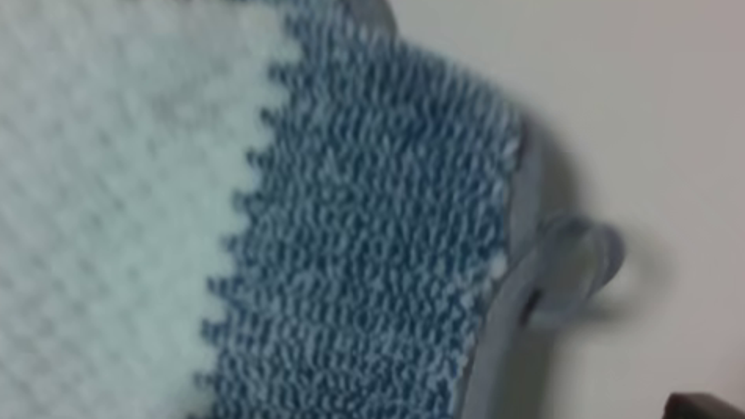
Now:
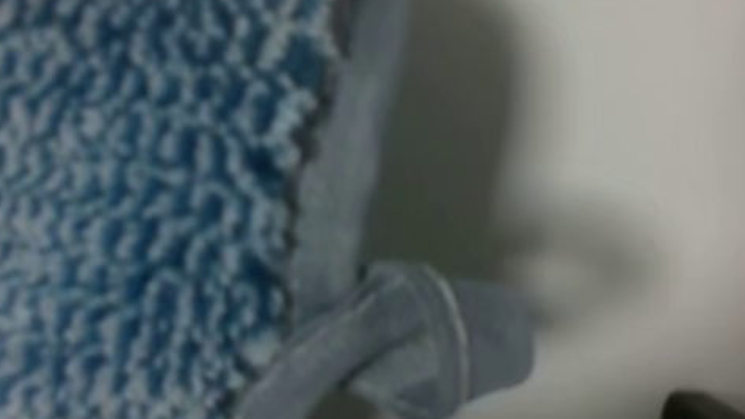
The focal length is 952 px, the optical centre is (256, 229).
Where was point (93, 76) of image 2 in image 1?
[424, 126]
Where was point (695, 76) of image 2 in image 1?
[695, 163]
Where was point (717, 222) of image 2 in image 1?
[712, 243]
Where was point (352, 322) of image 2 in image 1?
[536, 251]
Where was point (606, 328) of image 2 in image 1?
[654, 304]
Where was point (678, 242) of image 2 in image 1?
[691, 254]
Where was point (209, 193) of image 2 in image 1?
[475, 181]
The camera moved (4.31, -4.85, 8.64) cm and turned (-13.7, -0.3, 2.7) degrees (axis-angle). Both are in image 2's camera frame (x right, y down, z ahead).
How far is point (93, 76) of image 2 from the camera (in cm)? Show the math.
Match in image 1: (424, 126)
Lens distortion: small
Corrected for the turn = (424, 126) rotated by (13.7, 0.3, -2.7) degrees = (428, -124)
Disparity in x = 428 - 93 = 335 px
Pixels from centre = 428 - 256 = 172 px
Depth = (focal length * move right - pixels from centre * move ahead) / disparity = (952 * 4.31 - 172 * 8.64) / 335 = (4103.12 - 1486.08) / 335 = 2617.04 / 335 = 7.8 cm
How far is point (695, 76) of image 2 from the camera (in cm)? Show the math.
Match in image 1: (695, 163)
Lens distortion: small
Corrected for the turn = (695, 163) rotated by (13.7, 0.3, -2.7) degrees = (714, -97)
Disparity in y = -97 - 76 = -173 px
Pixels from centre = -97 - 229 = -326 px
Depth = (focal length * move down - pixels from centre * move ahead) / disparity = (952 * (-4.85) - (-326) * 8.64) / (-173) = (-4617.2 - (-2816.64)) / (-173) = -1800.56 / (-173) = 10.4 cm
